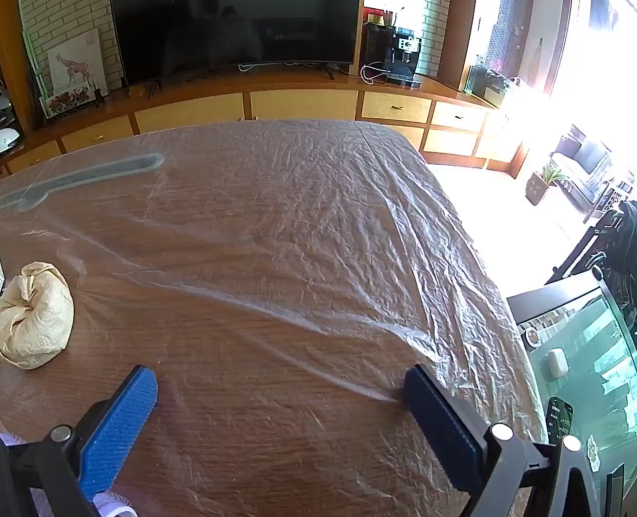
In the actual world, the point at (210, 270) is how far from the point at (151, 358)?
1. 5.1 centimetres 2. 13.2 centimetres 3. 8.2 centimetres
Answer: 1
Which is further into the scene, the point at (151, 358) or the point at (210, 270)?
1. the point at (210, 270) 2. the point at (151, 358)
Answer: 1
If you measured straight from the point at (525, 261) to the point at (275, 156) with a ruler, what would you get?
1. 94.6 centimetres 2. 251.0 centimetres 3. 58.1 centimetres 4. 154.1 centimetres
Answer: 4
